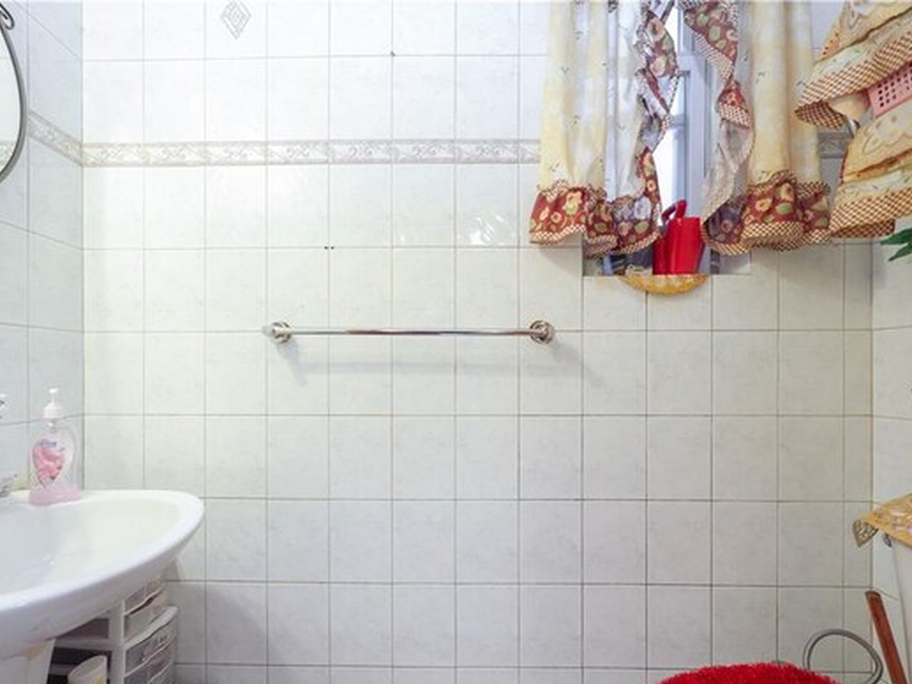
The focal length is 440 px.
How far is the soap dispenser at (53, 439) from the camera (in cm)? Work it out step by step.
Edge pixels: (54, 388), (53, 504)
True size ≈ 23.9 cm
Size in pixels = √((54 − 53)² + (504 − 388)²) = 116 px
Distance = focal length × true size / size in pixels = 440 × 23.9 / 116 = 90.7 cm
